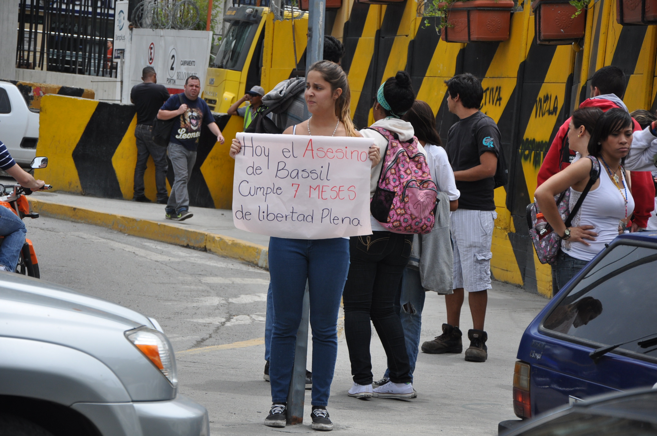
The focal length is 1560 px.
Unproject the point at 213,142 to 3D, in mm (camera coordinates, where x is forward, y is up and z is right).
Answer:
(25594, 1237, -1879)

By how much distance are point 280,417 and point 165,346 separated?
236 cm

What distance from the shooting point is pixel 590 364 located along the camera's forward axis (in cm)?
570

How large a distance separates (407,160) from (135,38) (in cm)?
3472

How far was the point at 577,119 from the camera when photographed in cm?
910

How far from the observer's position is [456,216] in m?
11.7

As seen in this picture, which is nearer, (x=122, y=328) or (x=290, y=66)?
(x=122, y=328)

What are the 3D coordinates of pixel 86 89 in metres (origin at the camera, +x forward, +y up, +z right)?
(41.12, 3.38, -6.36)

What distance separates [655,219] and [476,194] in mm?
1323

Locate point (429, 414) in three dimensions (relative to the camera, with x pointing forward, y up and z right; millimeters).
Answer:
(8859, -1116, 570)

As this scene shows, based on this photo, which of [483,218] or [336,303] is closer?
[336,303]

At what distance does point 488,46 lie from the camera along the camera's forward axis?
18891 mm

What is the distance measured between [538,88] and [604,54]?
280cm

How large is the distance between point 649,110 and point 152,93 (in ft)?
42.2

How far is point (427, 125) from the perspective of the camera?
995cm

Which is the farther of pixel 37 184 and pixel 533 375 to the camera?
pixel 37 184

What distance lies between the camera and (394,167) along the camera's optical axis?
852 cm

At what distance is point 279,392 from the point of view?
7777 mm

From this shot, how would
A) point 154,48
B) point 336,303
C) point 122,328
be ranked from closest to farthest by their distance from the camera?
point 122,328, point 336,303, point 154,48

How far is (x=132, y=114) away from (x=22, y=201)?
13.1 m

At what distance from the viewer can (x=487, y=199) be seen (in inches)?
460

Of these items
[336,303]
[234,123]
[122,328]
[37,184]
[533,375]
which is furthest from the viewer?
[234,123]

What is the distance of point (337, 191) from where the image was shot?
25.0 ft
